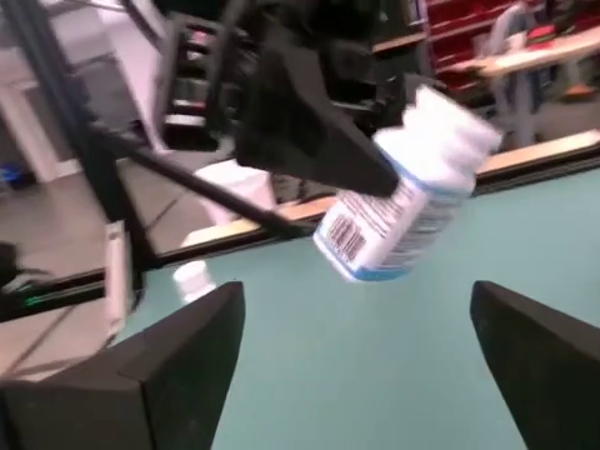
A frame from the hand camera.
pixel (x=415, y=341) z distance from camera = 34 cm
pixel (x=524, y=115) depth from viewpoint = 251 cm
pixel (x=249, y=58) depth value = 18 cm
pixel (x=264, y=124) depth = 19 cm
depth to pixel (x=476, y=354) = 31 cm
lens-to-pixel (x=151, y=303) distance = 53 cm
